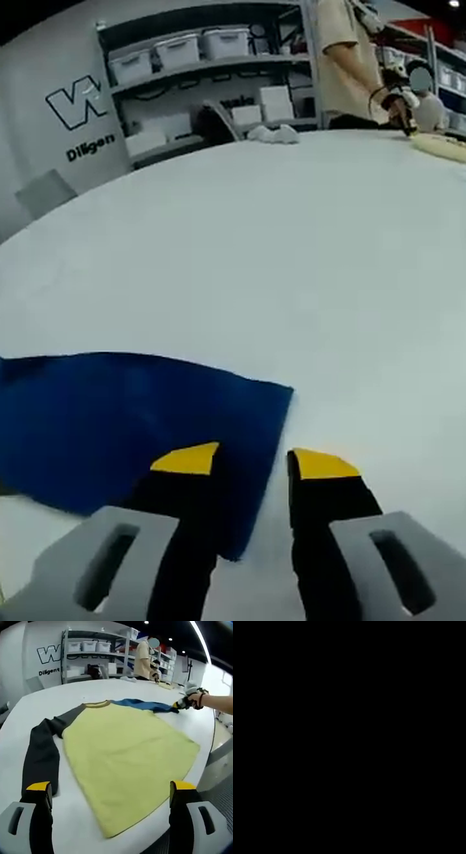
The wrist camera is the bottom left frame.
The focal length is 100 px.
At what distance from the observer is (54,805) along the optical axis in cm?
12.3

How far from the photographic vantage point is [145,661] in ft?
4.124

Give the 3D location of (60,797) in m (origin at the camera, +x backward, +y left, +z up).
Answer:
(-0.137, 0.096, -0.105)

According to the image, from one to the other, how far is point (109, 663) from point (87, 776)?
2618mm

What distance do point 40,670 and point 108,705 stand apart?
2.443 meters

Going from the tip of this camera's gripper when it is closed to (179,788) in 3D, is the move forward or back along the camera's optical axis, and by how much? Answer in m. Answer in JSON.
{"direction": "back", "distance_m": 0.051}

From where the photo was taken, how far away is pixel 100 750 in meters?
0.226

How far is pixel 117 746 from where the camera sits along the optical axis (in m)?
0.245

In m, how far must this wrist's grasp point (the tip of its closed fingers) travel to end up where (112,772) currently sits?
0.066

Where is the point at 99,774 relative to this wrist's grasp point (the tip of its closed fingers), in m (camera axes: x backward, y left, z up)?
(-0.057, 0.024, -0.019)

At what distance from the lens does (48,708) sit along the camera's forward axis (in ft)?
1.292

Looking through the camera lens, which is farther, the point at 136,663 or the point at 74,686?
the point at 136,663

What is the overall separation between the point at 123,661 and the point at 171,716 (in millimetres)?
3143

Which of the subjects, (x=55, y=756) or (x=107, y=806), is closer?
(x=107, y=806)

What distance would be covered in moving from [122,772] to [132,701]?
383mm

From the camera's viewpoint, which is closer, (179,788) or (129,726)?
(179,788)

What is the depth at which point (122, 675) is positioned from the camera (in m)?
2.319

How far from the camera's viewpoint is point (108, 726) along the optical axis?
0.305m

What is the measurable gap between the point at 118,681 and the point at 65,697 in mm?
721

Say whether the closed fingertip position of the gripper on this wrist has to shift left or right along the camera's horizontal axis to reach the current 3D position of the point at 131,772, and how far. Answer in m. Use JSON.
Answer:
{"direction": "right", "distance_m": 0.038}

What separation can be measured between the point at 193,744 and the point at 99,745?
0.310 meters

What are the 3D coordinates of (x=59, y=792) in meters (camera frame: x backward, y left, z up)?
(-0.143, 0.101, -0.100)

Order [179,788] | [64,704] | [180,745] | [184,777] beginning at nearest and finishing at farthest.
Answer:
[179,788]
[184,777]
[180,745]
[64,704]

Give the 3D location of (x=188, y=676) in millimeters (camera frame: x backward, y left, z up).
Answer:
(-1483, -1545, 1277)

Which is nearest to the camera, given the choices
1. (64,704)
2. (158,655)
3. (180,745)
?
(180,745)

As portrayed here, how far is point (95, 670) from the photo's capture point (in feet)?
6.098

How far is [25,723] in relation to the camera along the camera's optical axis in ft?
0.957
